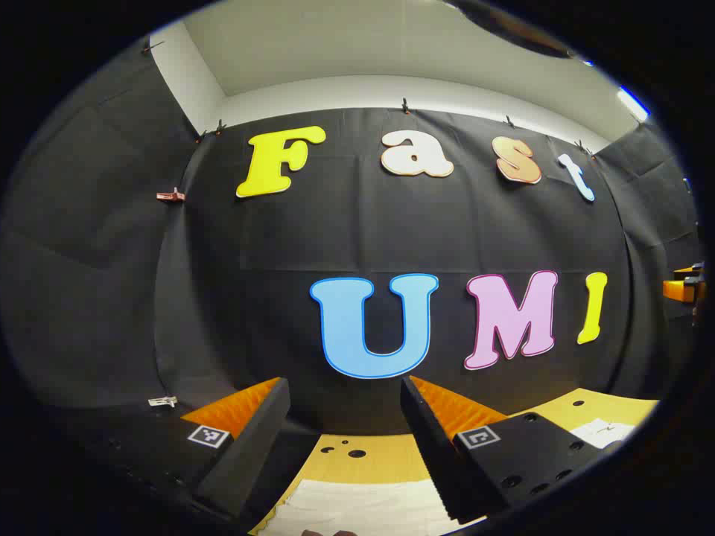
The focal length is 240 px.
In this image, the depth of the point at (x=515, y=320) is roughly 0.552 metres.
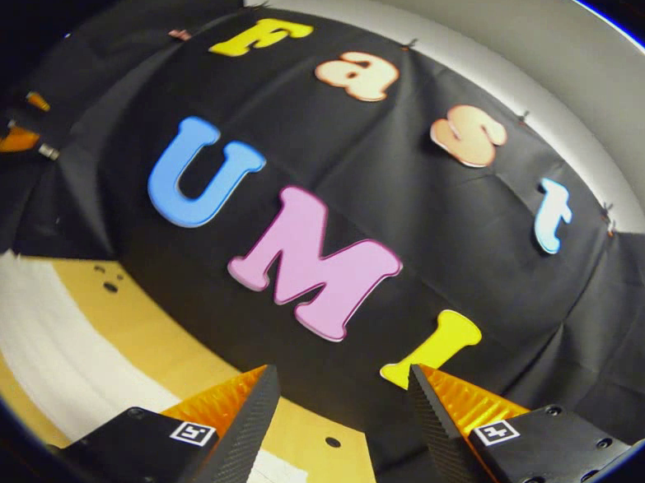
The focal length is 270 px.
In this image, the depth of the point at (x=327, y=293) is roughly 0.661 metres.
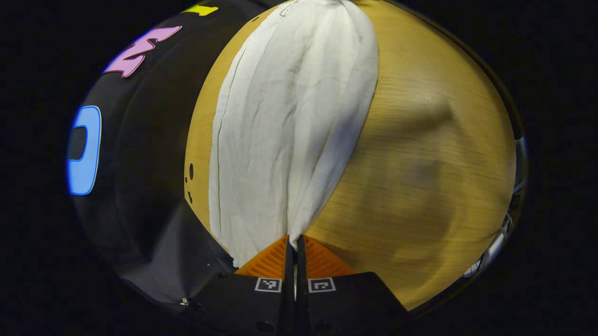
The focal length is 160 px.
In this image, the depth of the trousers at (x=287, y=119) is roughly 0.150 metres.
